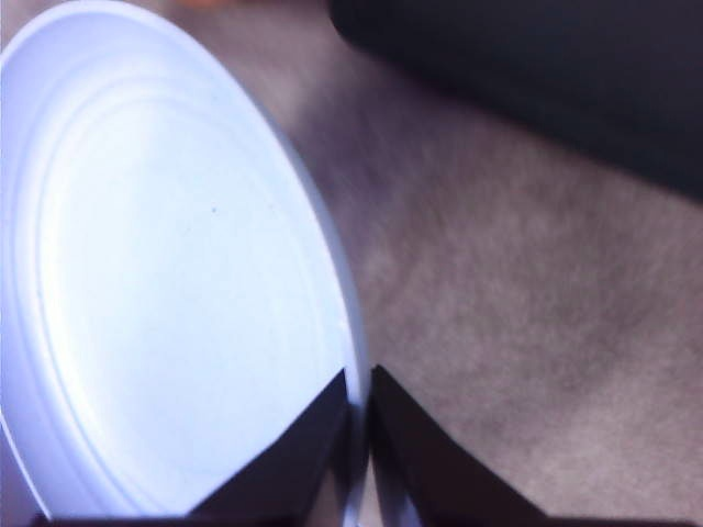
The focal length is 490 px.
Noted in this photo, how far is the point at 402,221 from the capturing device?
24.2 cm

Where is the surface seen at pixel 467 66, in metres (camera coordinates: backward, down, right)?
(-0.227, -0.090, 0.049)

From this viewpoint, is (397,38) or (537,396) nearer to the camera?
(537,396)

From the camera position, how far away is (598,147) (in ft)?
0.660

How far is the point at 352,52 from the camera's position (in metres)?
0.259

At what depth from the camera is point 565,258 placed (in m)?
0.208

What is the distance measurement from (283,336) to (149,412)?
0.268ft

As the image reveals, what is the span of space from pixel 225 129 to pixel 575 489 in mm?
190

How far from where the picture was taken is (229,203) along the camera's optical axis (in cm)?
15.3

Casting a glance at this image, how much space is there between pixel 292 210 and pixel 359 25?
157 mm

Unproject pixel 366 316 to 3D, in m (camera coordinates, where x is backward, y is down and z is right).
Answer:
(-0.248, 0.028, 0.003)

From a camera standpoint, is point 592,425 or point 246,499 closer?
point 246,499

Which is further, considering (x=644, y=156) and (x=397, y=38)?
(x=397, y=38)

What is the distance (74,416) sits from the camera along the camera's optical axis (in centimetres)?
21.6

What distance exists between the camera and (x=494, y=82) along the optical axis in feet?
0.726

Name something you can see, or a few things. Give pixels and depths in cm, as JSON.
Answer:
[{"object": "light-blue plate", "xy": [166, 298], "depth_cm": 17.9}]

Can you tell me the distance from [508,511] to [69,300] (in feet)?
0.674

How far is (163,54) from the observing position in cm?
14.7
